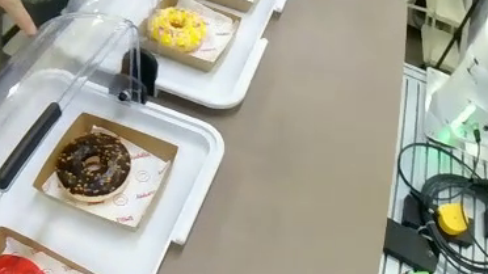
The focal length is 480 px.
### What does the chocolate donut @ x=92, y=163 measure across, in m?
Maybe 0.095 m.

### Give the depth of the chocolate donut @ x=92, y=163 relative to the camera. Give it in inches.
Close to 22.6 in.

